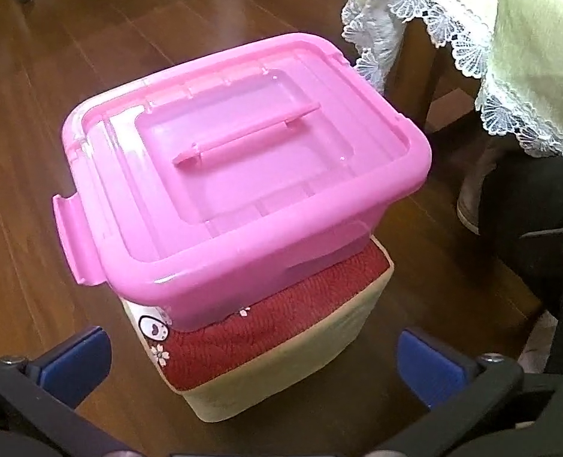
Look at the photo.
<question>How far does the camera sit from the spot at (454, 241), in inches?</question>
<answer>It's roughly 25.7 in from the lens.</answer>
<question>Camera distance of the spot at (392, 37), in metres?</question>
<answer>Close to 0.539 m.</answer>
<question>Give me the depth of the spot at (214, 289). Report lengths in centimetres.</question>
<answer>About 28.6 cm.</answer>
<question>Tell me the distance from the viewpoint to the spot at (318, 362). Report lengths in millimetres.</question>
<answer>Close to 507 mm.</answer>
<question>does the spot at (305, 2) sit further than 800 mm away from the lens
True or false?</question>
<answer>true</answer>
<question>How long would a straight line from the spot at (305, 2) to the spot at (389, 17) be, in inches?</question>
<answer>I get 25.5 in.</answer>
